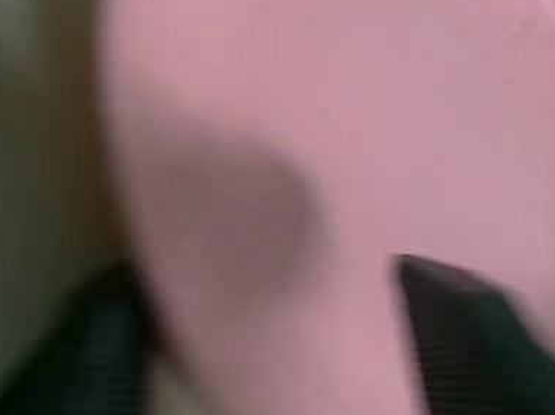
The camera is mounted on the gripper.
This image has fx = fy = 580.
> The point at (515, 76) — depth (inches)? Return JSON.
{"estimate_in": 7.6}
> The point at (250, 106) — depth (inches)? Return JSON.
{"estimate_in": 4.6}
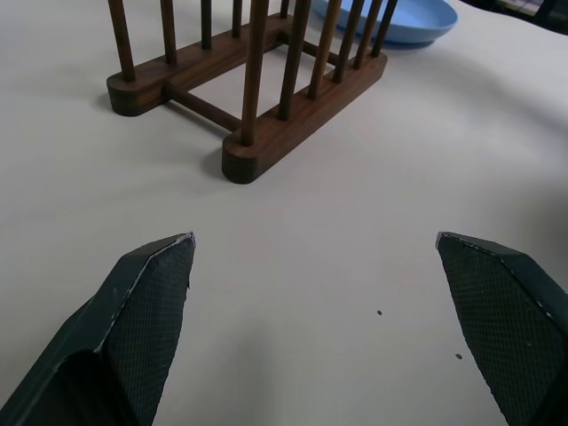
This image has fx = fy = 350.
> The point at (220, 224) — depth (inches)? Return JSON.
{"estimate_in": 6.9}
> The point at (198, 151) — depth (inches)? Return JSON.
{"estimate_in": 8.4}
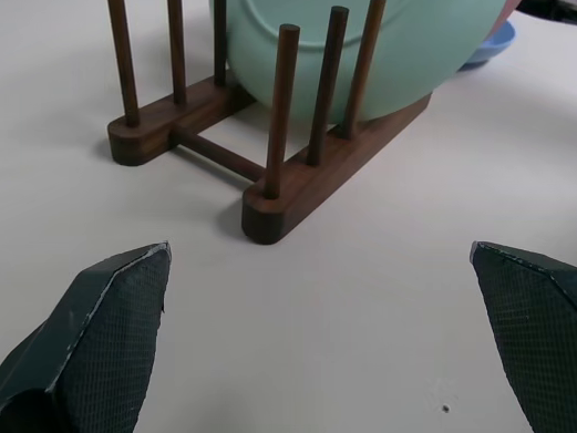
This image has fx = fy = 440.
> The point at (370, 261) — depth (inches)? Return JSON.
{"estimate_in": 8.0}
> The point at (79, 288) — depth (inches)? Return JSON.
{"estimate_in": 2.8}
